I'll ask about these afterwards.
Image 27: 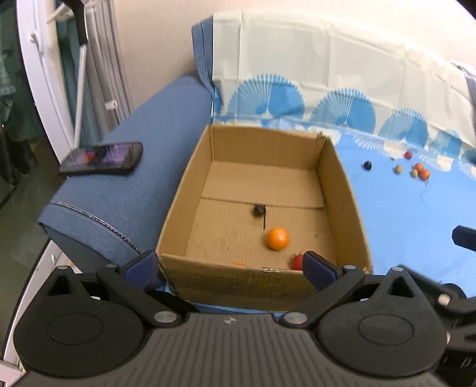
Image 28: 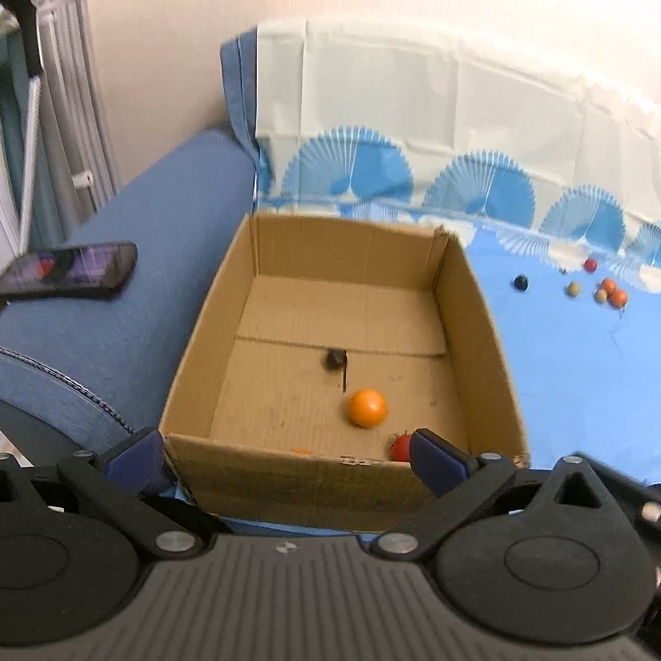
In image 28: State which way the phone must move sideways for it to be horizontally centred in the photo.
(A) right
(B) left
(A)
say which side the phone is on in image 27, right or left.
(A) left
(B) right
(A)
